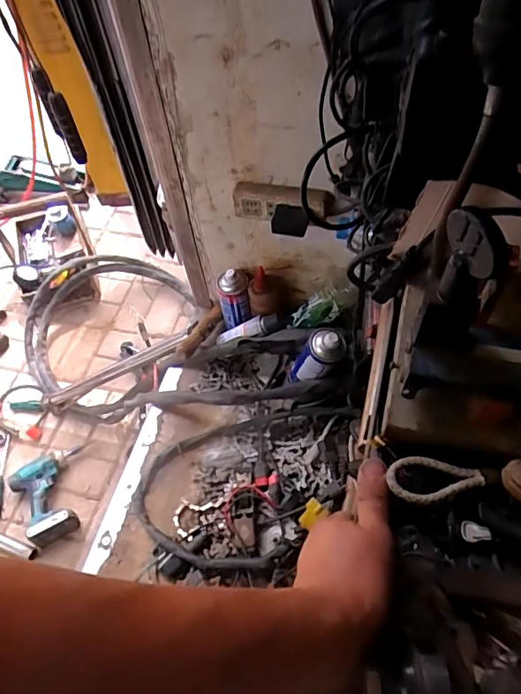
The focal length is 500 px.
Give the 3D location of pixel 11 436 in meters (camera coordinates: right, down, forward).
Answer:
(-0.668, 0.241, 1.332)

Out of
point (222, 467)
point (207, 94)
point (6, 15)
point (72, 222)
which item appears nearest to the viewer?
point (207, 94)

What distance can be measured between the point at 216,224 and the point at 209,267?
0.13 metres

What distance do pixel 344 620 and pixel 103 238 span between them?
1.71 m

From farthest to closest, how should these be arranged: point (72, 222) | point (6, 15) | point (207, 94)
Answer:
point (72, 222), point (6, 15), point (207, 94)

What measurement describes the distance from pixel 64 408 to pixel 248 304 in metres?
0.66

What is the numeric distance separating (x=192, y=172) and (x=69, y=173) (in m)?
1.15

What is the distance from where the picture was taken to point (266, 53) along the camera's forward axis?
60.5 cm

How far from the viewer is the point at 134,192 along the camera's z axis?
3.887 feet

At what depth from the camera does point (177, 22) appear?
1.942 feet

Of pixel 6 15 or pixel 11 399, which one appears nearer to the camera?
pixel 6 15

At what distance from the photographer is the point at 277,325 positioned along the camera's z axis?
968 millimetres

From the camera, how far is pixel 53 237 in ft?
5.37

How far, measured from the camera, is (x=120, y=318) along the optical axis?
5.075 feet

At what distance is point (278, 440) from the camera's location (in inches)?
37.09

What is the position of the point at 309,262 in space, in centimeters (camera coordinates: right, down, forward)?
(9.2, -15.9, 93.3)

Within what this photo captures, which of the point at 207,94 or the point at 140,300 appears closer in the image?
the point at 207,94

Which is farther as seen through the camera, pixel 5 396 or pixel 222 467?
pixel 5 396

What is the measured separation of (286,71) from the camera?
0.63 metres

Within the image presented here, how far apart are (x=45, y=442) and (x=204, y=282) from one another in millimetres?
644

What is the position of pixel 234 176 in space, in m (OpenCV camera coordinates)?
(-0.042, -0.277, 0.803)

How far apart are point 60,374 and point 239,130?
1.02 metres

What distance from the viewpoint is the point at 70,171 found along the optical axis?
5.754ft
